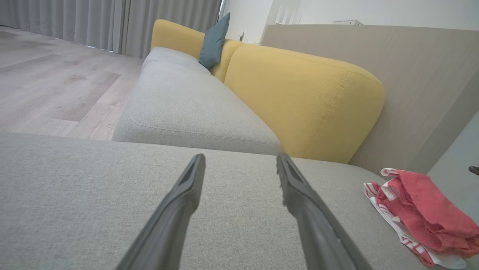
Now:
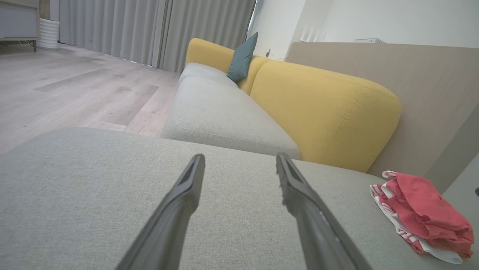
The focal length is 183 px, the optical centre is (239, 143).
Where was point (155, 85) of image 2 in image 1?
[115, 73]
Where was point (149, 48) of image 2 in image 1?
[108, 31]
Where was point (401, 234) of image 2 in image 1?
[406, 244]
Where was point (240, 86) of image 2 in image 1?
[213, 73]
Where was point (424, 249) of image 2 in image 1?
[434, 261]
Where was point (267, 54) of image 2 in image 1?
[241, 38]
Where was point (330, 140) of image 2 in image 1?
[313, 131]
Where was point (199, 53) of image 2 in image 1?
[166, 36]
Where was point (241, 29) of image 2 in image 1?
[212, 10]
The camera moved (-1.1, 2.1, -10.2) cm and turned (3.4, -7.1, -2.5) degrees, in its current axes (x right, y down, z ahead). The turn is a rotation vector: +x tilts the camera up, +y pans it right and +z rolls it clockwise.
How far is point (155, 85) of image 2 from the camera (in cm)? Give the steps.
In image 1: (115, 73)
Lens distortion: small
With the camera's turn undone = (115, 73) rotated by (-3.4, 7.1, 2.5) degrees = (150, 85)
Disparity in x = 150 - 155 = -5 px, too small to triangulate
Depth by eye ≈ 224.3 cm
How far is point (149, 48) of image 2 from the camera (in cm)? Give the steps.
In image 1: (108, 31)
Lens distortion: too large to triangulate
Depth by eye ≈ 319.8 cm
